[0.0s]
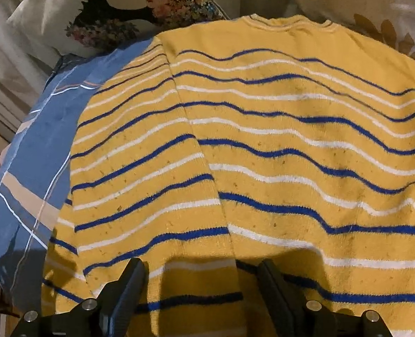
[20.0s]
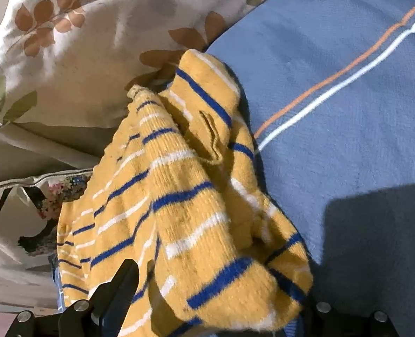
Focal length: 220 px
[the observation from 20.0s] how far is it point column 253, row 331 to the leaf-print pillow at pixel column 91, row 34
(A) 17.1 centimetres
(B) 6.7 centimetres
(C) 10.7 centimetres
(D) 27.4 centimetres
(D) 27.4 centimetres
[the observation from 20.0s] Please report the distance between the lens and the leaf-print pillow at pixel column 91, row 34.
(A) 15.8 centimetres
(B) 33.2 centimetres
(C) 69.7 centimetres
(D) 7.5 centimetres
(A) 15.8 centimetres
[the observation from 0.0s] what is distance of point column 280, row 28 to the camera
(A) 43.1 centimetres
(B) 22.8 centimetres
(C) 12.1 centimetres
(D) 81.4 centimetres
(B) 22.8 centimetres
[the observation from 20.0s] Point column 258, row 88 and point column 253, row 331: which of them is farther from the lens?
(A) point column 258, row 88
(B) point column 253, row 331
(A) point column 258, row 88
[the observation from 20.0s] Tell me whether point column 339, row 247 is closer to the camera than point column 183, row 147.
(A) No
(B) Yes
(B) Yes
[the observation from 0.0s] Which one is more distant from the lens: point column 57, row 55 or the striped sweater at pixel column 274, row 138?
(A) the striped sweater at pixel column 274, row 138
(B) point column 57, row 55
(B) point column 57, row 55
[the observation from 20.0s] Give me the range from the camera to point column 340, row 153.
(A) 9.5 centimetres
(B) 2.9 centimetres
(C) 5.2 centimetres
(A) 9.5 centimetres
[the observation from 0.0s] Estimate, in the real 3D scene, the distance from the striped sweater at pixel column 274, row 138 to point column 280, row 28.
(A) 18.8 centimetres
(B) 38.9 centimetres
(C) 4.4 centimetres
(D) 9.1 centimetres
(A) 18.8 centimetres
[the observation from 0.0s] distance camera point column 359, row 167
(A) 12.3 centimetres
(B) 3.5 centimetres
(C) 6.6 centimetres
(A) 12.3 centimetres
